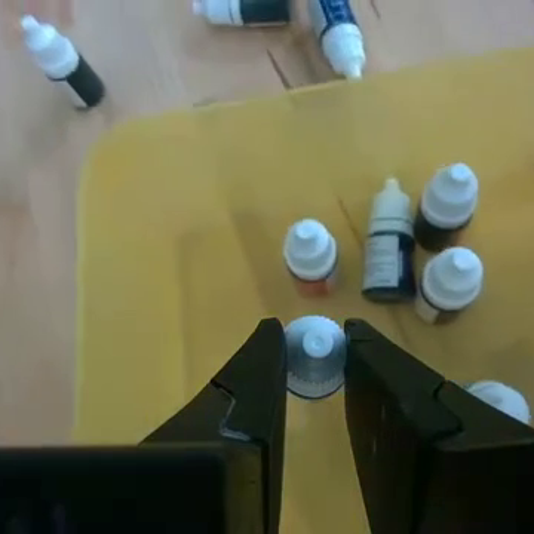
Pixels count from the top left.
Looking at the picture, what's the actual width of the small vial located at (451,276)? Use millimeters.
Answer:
Roughly 18 millimeters
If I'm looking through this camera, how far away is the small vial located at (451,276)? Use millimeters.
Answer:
Roughly 146 millimeters
